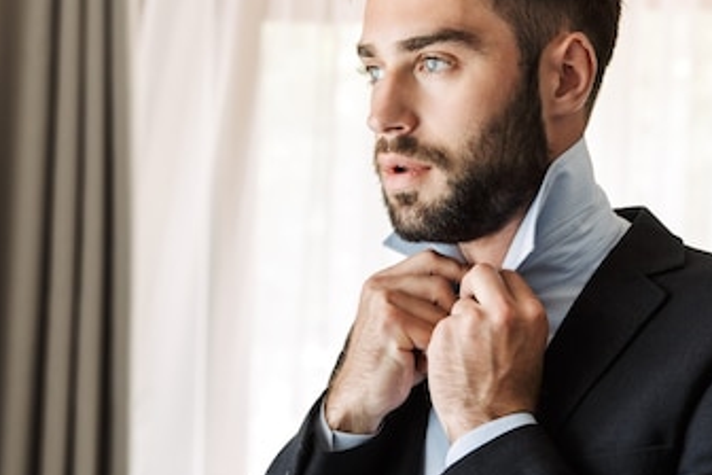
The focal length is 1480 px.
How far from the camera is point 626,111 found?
3084 millimetres

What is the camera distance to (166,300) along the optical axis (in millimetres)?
3010

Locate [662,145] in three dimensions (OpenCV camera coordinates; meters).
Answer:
(0.63, -0.19, 3.10)

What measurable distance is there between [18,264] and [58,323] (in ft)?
0.45

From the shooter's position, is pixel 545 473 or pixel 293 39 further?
pixel 293 39

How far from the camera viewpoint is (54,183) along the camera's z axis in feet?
9.29

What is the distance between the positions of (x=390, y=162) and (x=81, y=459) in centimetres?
169

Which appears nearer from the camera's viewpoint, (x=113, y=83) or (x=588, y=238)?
(x=588, y=238)

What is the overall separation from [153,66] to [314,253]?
51 cm

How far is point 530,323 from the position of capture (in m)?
1.23

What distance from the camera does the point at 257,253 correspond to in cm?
306

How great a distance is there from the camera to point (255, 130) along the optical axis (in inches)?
120

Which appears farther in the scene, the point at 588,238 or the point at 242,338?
the point at 242,338

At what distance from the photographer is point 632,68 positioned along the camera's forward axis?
3.09 metres

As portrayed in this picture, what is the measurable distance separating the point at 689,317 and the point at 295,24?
1.92 meters

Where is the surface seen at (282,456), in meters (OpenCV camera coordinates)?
(-0.07, 0.21, 1.39)

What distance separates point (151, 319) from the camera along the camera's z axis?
301 cm

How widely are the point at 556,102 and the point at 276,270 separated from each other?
5.86 feet

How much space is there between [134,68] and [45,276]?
444 millimetres

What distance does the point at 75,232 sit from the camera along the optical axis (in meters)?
2.84

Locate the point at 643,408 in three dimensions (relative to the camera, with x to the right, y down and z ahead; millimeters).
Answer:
(229, 137, 1195)
